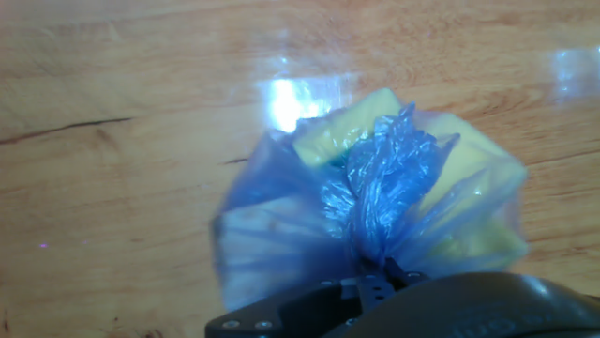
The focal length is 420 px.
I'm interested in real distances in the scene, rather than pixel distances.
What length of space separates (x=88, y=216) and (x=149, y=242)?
0.227ft

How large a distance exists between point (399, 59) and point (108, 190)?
1.093 feet

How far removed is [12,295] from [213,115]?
0.928ft

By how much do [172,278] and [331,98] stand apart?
25.2cm

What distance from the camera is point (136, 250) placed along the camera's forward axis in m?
0.45

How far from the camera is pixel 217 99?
44.3 cm

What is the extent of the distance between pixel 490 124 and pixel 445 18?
0.390 feet

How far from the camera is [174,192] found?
446 millimetres

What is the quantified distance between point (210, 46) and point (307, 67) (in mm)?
103

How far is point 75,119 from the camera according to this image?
0.44 m

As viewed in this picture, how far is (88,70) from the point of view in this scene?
44.2 centimetres

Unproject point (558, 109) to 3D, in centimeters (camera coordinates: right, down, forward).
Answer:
(26.2, -6.4, 44.2)

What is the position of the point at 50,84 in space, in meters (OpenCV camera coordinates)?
(-0.266, -0.089, 0.442)

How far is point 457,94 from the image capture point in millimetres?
442

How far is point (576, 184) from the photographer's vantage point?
0.44m

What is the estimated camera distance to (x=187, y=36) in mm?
441

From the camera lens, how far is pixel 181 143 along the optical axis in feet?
1.46

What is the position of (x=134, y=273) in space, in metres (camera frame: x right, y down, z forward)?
(-0.180, 0.108, 0.447)
